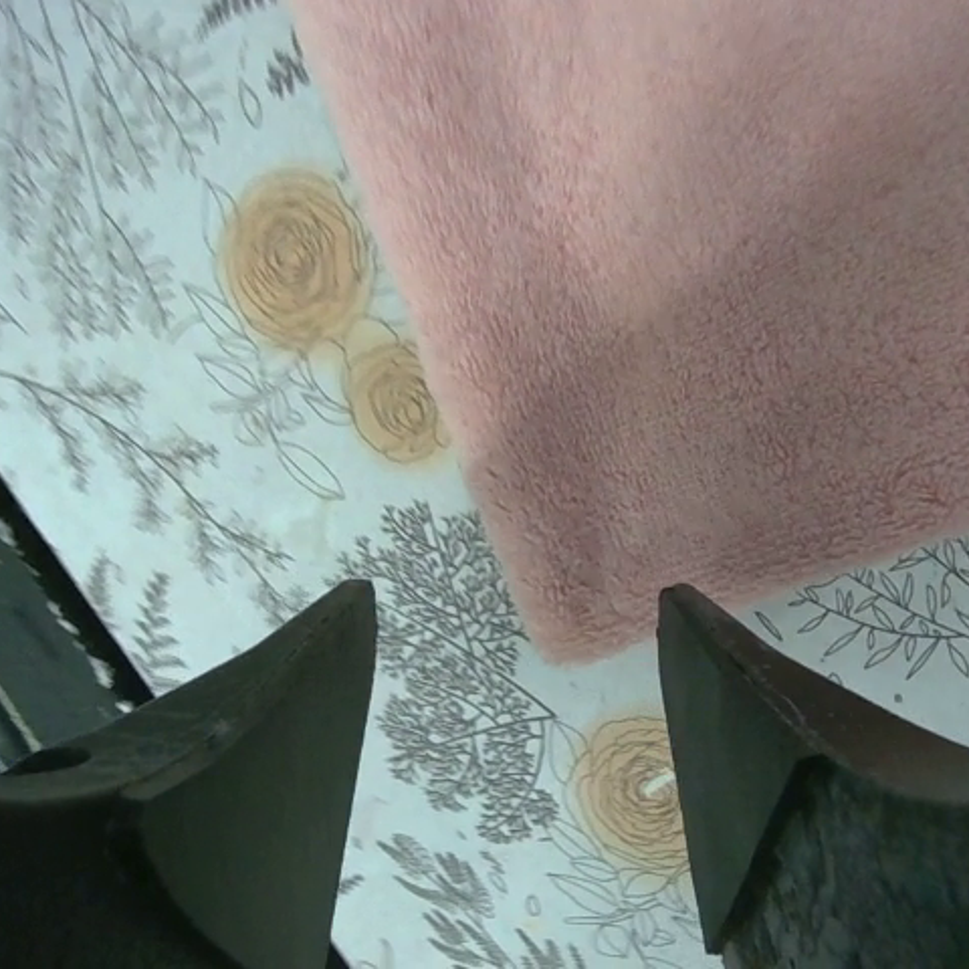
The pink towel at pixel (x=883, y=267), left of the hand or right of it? Right!
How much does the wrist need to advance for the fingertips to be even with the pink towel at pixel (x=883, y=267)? 0.041 m along the approach axis.
